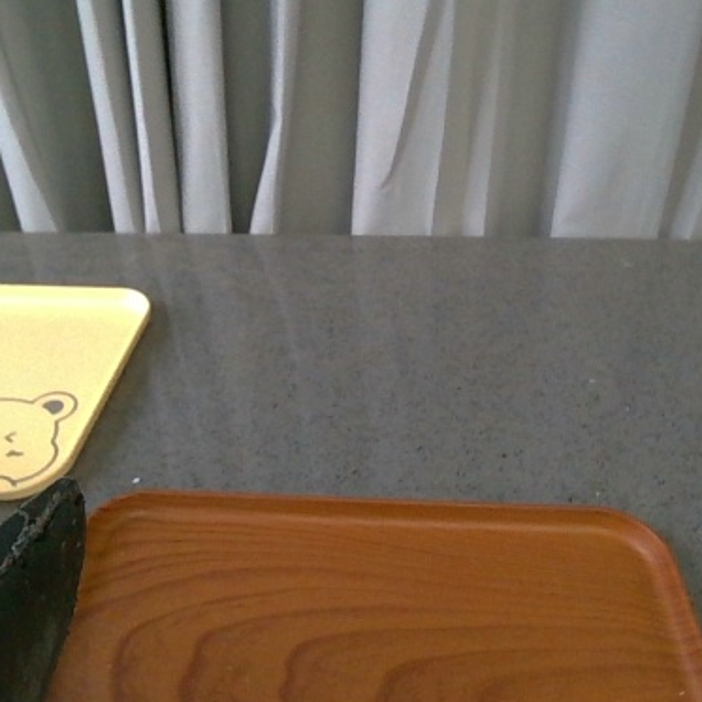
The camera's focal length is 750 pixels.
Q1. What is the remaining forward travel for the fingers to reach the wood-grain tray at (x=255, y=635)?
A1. About 6.1 inches.

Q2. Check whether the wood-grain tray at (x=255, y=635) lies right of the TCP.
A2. No.

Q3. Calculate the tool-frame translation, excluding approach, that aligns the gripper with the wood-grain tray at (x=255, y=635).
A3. 1.8 inches left, 8.9 inches down.

